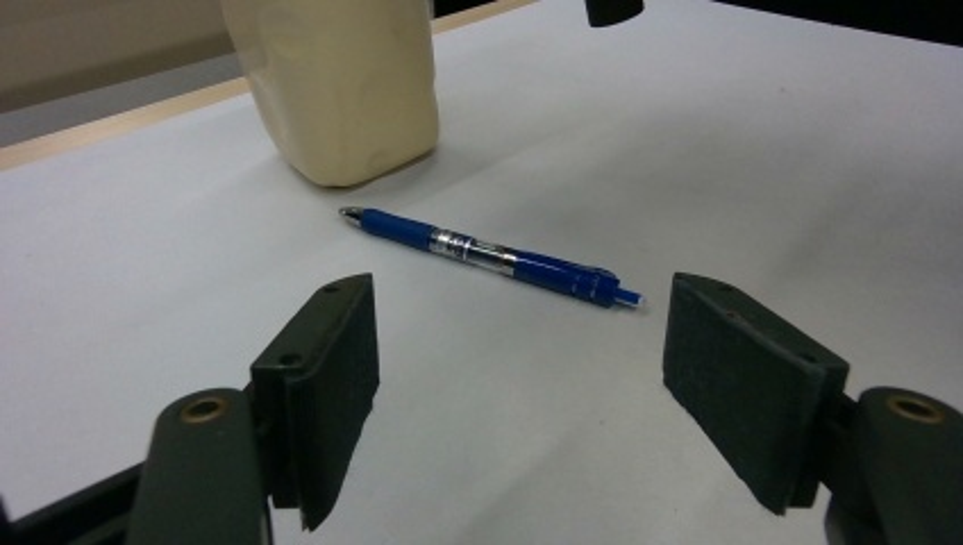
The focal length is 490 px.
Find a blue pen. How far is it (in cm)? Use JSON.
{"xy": [587, 282], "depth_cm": 20.0}
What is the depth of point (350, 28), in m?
0.216
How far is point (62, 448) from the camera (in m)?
0.166
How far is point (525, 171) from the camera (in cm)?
28.0
